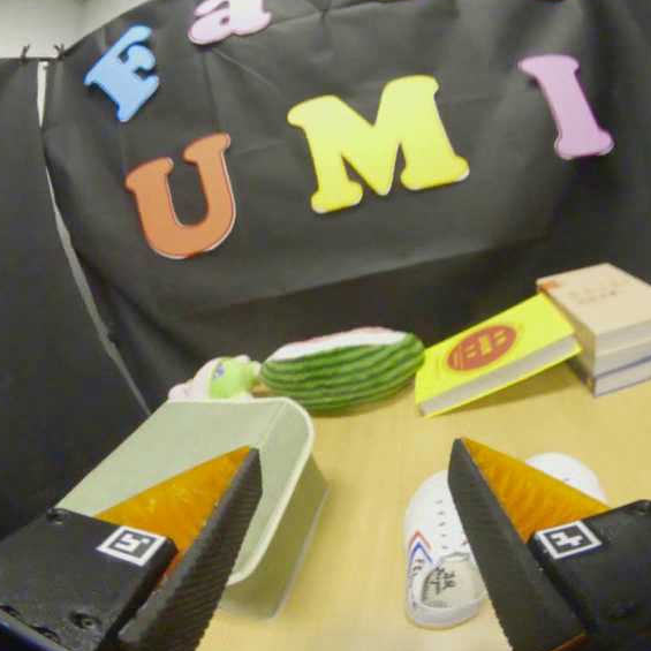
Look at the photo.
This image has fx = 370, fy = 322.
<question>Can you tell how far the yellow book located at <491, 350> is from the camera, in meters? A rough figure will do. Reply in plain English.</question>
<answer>The camera sees the yellow book located at <491, 350> at a depth of 0.57 m.</answer>
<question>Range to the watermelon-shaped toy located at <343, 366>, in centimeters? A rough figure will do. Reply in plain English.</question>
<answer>From where the picture was taken, the watermelon-shaped toy located at <343, 366> is about 60 cm away.</answer>
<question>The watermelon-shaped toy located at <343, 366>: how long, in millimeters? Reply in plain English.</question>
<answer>The actual length of the watermelon-shaped toy located at <343, 366> is close to 287 mm.</answer>
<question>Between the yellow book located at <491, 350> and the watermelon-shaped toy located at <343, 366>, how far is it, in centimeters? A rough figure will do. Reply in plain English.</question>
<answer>The direct distance between the watermelon-shaped toy located at <343, 366> and the yellow book located at <491, 350> works out to 24 cm.</answer>
